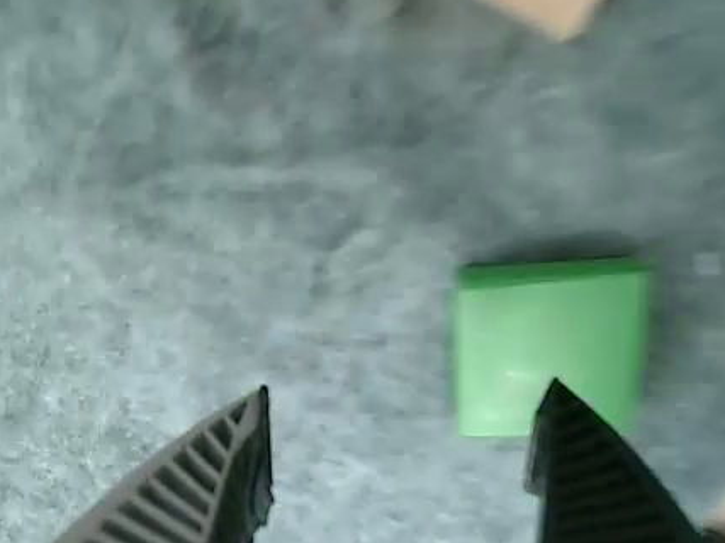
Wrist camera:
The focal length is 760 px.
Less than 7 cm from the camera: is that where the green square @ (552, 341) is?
No.
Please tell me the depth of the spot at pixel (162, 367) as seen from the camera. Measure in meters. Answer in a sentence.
From where the picture was taken, the spot at pixel (162, 367) is about 0.164 m away.
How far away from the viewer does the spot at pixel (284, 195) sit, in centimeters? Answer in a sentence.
In camera coordinates, the spot at pixel (284, 195) has a depth of 14.9 cm.
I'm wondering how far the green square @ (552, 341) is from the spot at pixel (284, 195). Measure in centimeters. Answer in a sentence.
Measured point to point, the spot at pixel (284, 195) and the green square @ (552, 341) are 6.0 cm apart.
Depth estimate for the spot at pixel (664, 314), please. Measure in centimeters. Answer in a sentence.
The estimated depth of the spot at pixel (664, 314) from the camera is 15.7 cm.
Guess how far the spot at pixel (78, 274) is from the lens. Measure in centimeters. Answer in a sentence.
Looking through the camera, the spot at pixel (78, 274) is about 15.6 cm away.
